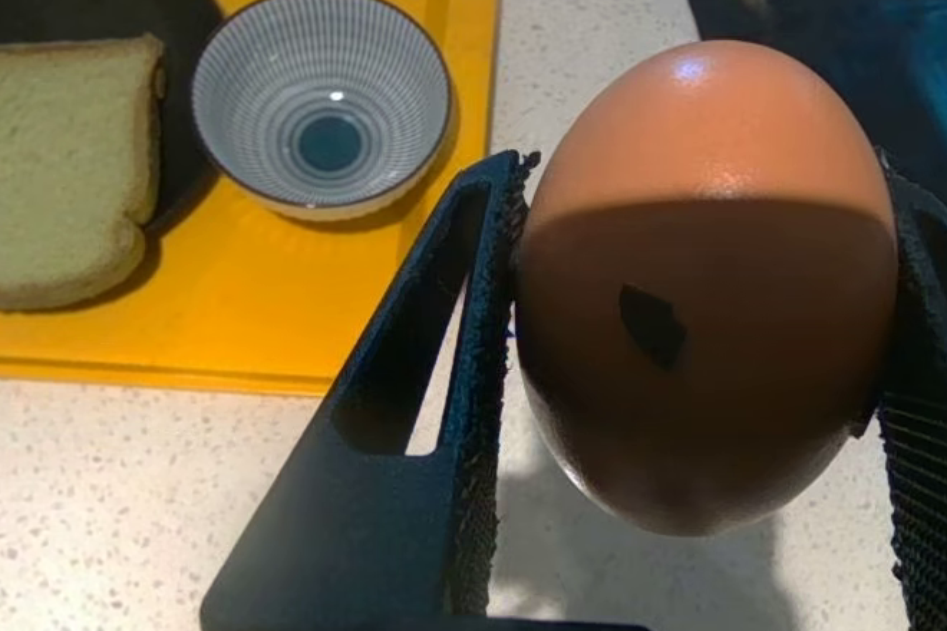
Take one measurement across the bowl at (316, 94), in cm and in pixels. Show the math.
Actual size ~ 11.7 cm
Edge pixels: (222, 24), (422, 174)
Size in the image = sqrt((422 - 222)**2 + (174 - 24)**2) = 250 px
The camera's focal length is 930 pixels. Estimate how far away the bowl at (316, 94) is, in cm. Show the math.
Depth = focal length * actual size / size in the image = 930 * 11.7 / 250 = 43.5 cm
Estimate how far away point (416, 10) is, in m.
0.52
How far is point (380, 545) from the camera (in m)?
0.07
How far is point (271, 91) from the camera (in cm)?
45.8
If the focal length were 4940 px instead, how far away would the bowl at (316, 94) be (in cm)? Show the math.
Depth = focal length * actual size / size in the image = 4940 * 11.7 / 250 = 231.2 cm
